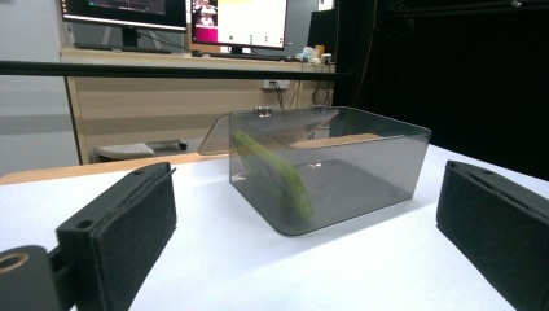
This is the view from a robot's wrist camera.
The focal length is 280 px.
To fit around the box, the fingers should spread 256 millimetres.
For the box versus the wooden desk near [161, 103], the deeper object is the wooden desk.
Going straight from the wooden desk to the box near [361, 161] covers 1283 millimetres.
